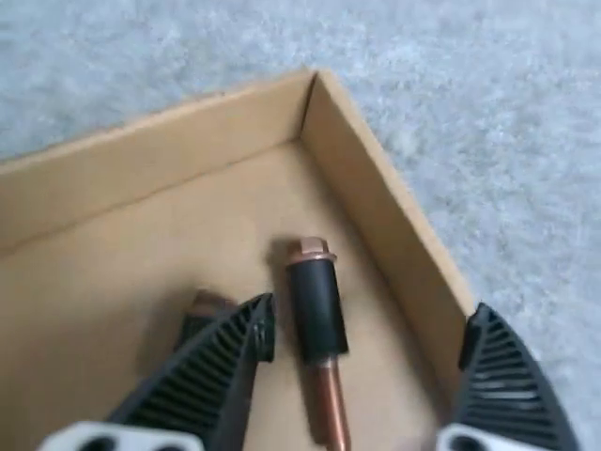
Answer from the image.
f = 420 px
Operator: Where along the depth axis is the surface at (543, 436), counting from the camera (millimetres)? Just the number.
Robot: 76
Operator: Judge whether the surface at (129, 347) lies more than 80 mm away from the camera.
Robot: yep
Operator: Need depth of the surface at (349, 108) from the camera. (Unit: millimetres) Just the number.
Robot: 157
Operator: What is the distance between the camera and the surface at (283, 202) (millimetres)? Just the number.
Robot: 181
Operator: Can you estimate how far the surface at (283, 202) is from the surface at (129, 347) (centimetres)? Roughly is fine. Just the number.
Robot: 8
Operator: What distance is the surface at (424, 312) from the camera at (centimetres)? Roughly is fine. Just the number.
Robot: 15
